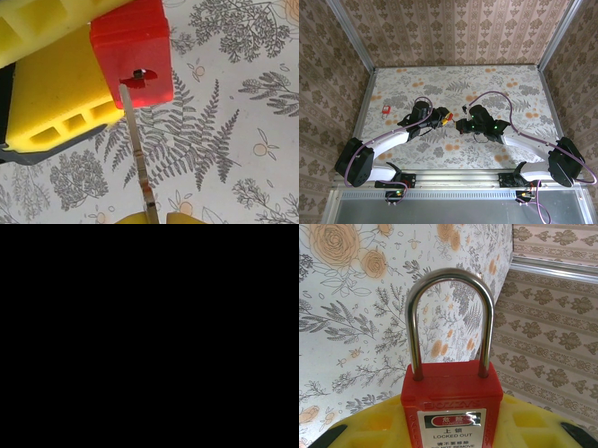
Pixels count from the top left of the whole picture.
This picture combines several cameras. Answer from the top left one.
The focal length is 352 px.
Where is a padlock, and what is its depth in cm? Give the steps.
Pixel: (132, 43)
Edges: (91, 24), (164, 9)
Size in the image = sqrt((164 - 91)**2 + (24 - 9)**2) = 75 px
Actual size ~ 1.9 cm
Depth = focal length * actual size / size in the image = 352 * 1.9 / 75 = 8.9 cm
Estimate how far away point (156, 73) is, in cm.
10.2
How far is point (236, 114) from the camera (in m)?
0.24
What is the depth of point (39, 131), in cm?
12.1
